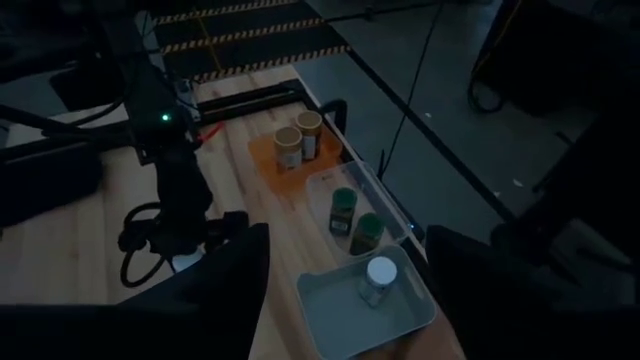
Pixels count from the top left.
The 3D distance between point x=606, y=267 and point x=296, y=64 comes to 2.3 meters.
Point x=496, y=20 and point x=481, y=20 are 1.0 meters apart.
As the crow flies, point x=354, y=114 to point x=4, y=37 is 1.7 meters.
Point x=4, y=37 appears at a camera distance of 0.9 meters.
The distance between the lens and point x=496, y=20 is 2.2 meters.
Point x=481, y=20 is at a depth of 3.1 meters.
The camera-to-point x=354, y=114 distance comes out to 2.2 meters.
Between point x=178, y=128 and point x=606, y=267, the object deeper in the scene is point x=606, y=267.
